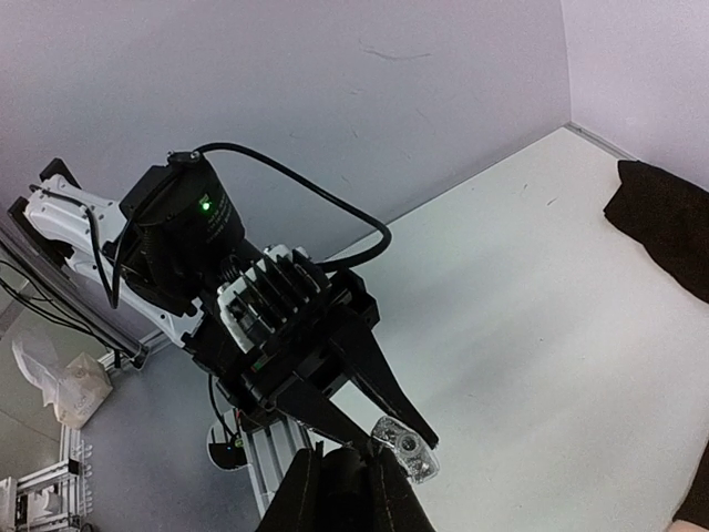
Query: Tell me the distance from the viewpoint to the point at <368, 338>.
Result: The camera is 7.8 in from the point at <368, 338>.
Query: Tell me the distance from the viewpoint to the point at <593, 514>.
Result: The camera is 11.3 in from the point at <593, 514>.
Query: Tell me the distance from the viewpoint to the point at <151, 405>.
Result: The camera is 24.2 in from the point at <151, 405>.
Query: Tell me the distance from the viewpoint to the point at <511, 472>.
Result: The camera is 14.2 in from the point at <511, 472>.
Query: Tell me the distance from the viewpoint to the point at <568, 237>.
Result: The camera is 20.6 in from the point at <568, 237>.
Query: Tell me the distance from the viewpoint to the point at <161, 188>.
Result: The camera is 7.9 in from the point at <161, 188>.
